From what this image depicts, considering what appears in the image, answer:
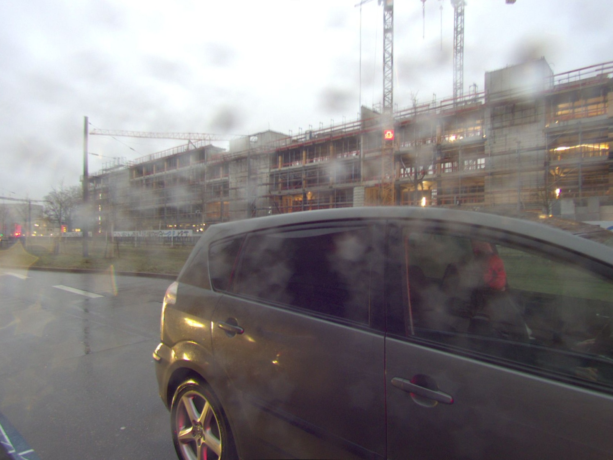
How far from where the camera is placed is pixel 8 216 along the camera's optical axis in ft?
142

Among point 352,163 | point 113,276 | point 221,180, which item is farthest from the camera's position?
point 221,180

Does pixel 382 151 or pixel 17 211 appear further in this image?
pixel 382 151

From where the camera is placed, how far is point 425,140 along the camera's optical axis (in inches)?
402

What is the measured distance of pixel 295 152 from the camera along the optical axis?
64206 millimetres

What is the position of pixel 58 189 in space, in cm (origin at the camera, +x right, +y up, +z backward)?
(-1961, 311, -2973)

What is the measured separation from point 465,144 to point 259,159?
35261 millimetres

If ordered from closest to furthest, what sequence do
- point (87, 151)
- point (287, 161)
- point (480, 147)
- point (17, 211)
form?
point (87, 151) → point (17, 211) → point (480, 147) → point (287, 161)

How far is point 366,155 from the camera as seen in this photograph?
5281cm

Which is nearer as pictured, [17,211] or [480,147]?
[17,211]

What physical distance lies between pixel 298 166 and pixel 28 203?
1430 inches

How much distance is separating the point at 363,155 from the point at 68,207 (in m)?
36.8

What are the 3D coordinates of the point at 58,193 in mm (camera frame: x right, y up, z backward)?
(-19421, 2763, -29492)

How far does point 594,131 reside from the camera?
38268 millimetres

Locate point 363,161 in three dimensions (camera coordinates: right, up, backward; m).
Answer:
(7.99, 9.24, -53.39)

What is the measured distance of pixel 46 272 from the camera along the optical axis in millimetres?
14528

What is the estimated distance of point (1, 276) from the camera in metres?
13.6

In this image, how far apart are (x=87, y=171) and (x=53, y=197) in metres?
5.18

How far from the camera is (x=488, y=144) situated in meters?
42.7

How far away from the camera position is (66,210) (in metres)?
30.0

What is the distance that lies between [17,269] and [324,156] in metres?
55.2

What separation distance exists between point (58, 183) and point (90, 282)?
23.2 meters

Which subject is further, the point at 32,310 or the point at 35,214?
the point at 35,214
